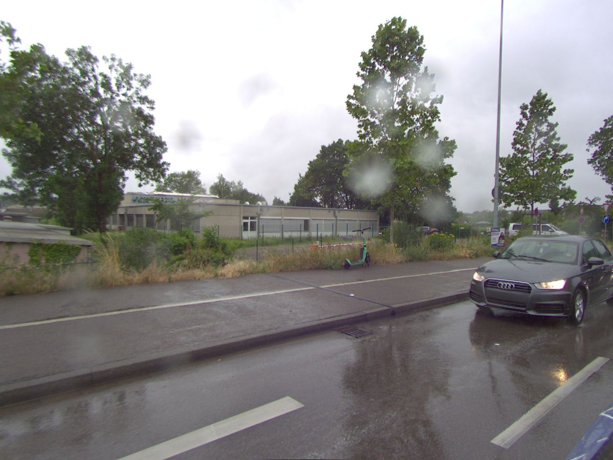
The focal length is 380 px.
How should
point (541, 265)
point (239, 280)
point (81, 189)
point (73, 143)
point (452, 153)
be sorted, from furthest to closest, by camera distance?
1. point (81, 189)
2. point (73, 143)
3. point (452, 153)
4. point (239, 280)
5. point (541, 265)

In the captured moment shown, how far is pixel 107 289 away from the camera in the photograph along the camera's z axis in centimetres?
712

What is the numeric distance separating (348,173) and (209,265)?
606cm

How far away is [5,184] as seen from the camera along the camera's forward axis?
90.2 feet

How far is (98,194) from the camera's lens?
1140 inches

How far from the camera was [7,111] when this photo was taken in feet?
24.7

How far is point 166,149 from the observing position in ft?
104

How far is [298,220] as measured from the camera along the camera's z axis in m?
49.9

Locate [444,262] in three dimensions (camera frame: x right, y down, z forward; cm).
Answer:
(492, 111, 1355)

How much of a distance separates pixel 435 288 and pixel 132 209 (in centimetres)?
5995

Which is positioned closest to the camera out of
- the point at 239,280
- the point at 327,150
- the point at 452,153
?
the point at 239,280

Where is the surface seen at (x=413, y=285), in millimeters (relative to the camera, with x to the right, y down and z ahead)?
(2504, 1241, 8891)

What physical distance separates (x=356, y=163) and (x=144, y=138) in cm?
2482

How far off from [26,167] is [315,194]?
161ft

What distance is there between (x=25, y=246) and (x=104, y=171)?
16.7 meters

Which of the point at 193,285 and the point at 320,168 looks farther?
the point at 320,168

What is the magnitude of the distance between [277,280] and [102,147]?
26.4 metres

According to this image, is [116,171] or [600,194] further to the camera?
[600,194]

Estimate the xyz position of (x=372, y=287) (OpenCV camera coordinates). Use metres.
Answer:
(1.45, 1.21, 8.29)

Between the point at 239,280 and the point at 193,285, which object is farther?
the point at 239,280

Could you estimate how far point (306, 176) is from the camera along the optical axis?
7235cm

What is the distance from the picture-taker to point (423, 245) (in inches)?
574

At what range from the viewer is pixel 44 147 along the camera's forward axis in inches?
1035
